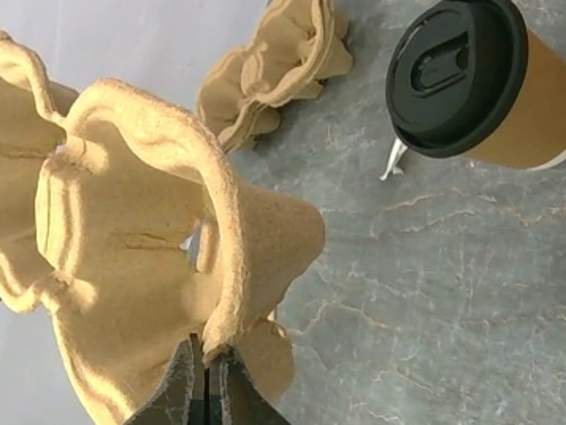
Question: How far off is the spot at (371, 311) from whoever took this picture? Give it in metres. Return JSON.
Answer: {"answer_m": 0.50}

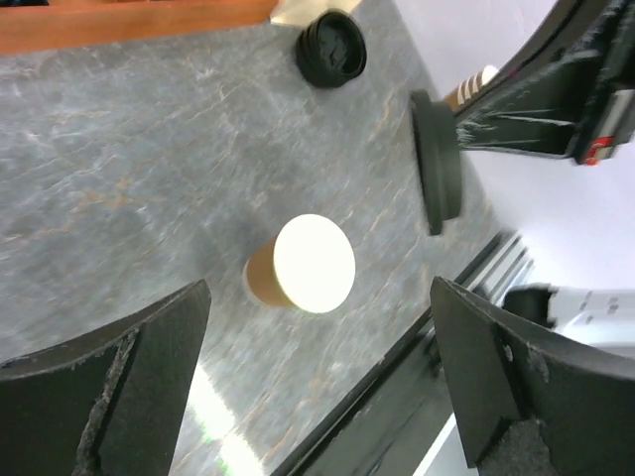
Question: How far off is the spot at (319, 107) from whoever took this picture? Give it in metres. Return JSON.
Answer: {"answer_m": 0.54}

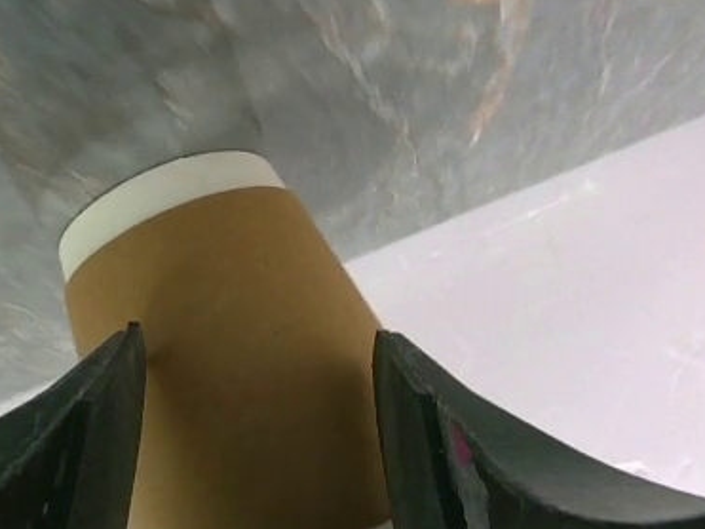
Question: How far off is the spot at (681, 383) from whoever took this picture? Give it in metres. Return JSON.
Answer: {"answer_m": 0.39}

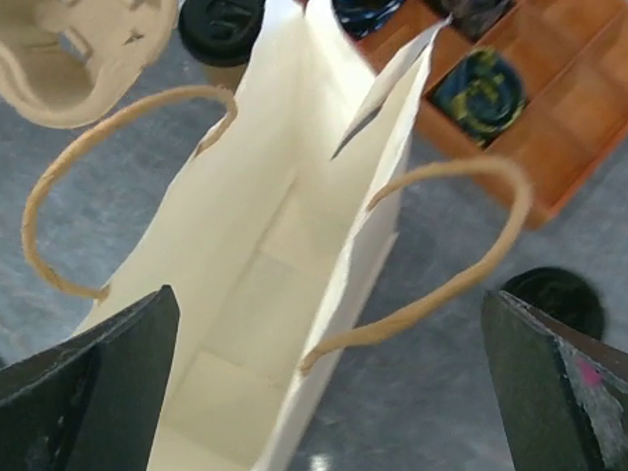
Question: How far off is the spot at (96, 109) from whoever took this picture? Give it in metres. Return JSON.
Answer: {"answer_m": 0.26}

